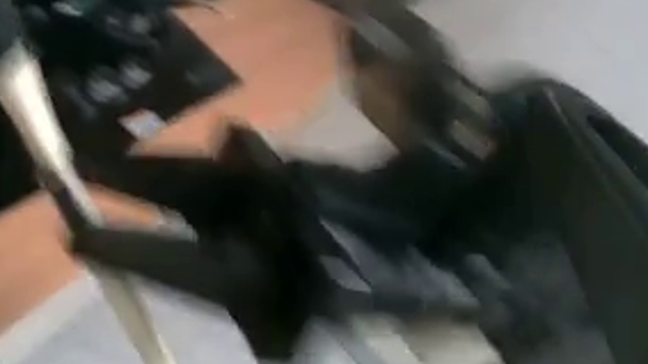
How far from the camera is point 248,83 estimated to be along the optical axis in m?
1.226

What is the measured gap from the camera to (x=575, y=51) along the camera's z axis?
6.041ft

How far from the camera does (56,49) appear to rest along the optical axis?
887mm

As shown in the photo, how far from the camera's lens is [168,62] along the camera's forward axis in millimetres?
1076

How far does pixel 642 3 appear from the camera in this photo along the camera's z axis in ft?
5.833

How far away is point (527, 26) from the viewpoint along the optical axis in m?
1.861

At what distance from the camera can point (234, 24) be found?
1.337 m

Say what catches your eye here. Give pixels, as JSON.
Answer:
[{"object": "knife", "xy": [1, 51]}]

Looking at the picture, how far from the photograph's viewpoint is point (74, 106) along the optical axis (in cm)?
85.5
